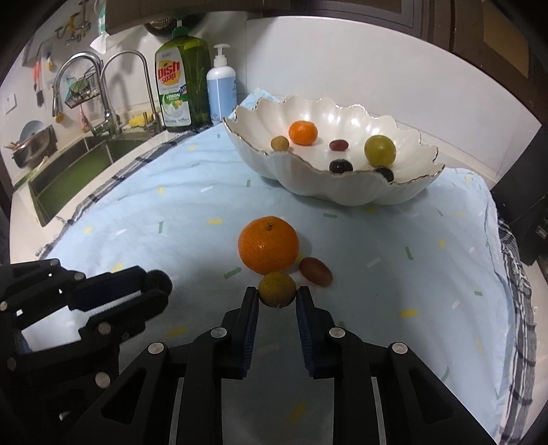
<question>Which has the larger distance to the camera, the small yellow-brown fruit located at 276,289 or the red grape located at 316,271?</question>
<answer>red grape</answer>
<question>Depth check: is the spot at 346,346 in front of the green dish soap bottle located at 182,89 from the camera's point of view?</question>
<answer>Yes</answer>
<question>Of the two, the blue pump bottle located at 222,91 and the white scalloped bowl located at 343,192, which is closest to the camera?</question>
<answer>white scalloped bowl</answer>
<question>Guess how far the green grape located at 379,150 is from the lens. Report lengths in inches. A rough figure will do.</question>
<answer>10</answer>
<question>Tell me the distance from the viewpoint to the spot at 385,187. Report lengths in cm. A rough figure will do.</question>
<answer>15</answer>
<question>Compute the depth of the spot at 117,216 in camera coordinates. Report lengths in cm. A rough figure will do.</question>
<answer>20</answer>
